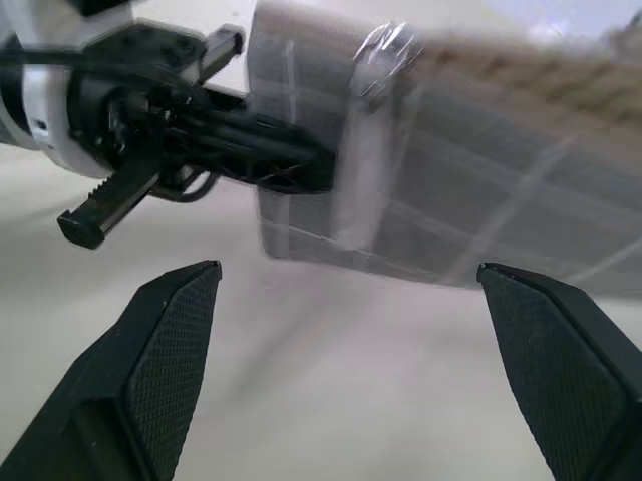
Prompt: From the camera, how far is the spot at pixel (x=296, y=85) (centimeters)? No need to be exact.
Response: approximately 14 centimeters

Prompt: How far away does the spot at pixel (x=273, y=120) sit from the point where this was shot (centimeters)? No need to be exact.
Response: approximately 15 centimeters

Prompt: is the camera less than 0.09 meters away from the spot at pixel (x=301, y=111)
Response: no

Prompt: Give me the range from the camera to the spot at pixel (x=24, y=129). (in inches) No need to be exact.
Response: approximately 6 inches

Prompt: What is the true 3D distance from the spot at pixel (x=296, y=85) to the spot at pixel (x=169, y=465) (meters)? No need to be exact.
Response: approximately 0.12 meters

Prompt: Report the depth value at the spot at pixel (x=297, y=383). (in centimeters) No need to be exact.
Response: approximately 21 centimeters

